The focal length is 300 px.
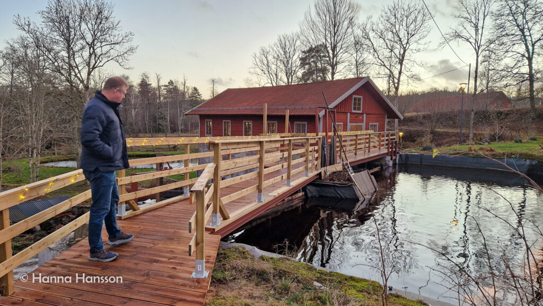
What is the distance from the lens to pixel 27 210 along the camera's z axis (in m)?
7.45

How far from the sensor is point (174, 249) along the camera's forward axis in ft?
11.9

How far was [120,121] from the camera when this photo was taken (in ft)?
10.8

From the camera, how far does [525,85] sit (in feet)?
80.8

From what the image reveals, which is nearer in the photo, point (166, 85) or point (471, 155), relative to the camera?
point (471, 155)

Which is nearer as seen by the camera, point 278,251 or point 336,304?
point 336,304

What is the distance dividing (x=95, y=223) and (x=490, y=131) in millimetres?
30770

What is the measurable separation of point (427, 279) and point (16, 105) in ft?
53.9

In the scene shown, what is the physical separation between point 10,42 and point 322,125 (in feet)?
53.1

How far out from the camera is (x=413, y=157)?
65.0ft

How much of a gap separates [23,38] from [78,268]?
16070mm

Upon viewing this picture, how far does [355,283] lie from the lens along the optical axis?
432 centimetres

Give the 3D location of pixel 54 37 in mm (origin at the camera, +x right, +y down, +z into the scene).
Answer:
(-10521, -5575, 14531)

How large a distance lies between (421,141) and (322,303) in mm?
24666

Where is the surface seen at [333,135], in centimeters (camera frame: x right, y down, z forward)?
(228, -64, 1095)

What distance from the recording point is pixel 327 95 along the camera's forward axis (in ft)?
59.8

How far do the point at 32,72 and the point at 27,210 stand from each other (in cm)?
839

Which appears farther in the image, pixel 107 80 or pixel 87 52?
pixel 87 52

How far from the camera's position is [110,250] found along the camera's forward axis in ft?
11.7

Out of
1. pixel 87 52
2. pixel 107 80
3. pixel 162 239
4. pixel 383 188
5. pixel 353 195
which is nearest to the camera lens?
pixel 107 80

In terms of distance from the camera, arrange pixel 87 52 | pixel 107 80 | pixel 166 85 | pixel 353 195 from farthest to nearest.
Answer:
pixel 166 85 > pixel 87 52 > pixel 353 195 > pixel 107 80

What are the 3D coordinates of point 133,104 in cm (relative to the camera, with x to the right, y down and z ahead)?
(-1919, -678, 4166)

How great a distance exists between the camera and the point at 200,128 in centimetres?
2445
